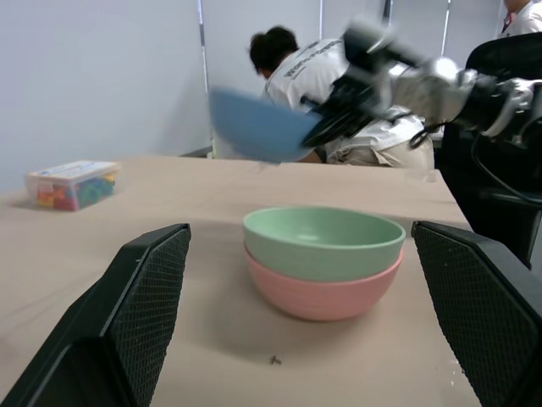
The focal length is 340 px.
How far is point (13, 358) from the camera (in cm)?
25.2
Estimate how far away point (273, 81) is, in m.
1.17
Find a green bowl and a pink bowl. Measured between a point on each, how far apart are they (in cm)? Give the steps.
Green bowl: at (326, 256), depth ≈ 23.2 cm
Pink bowl: at (309, 300), depth ≈ 25.1 cm
Difference across the image ≈ 3.7 cm
Depth difference = 25.1 − 23.2 = 1.9 cm
Distance = √(difference across the image² + depth difference²) = √(3.7² + 1.9²) = 4.2 cm
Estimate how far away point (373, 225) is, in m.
0.32
